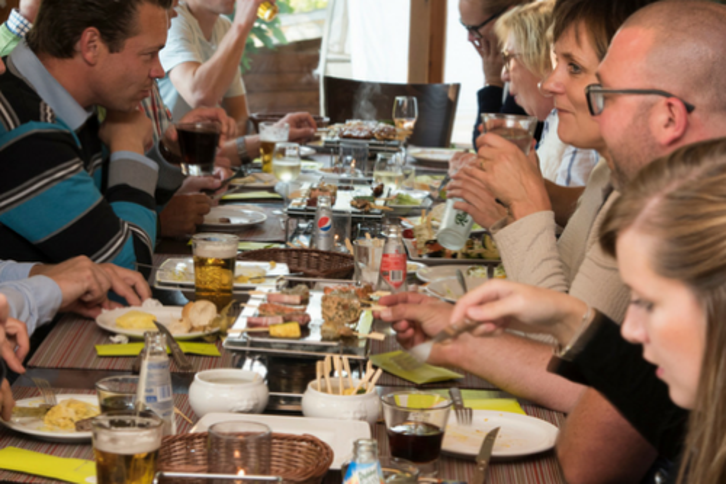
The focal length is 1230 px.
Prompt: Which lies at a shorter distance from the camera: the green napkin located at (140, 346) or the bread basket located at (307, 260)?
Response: The green napkin

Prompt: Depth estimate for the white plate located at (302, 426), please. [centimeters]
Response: Roughly 153.5 cm

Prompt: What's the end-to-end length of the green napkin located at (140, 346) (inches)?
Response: Roughly 6.9 in

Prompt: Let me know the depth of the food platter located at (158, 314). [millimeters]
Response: Roughly 1898 mm

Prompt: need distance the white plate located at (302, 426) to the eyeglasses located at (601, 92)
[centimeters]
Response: Roughly 62.2 cm

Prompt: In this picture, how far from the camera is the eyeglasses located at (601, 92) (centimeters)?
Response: Roughly 171.1 cm

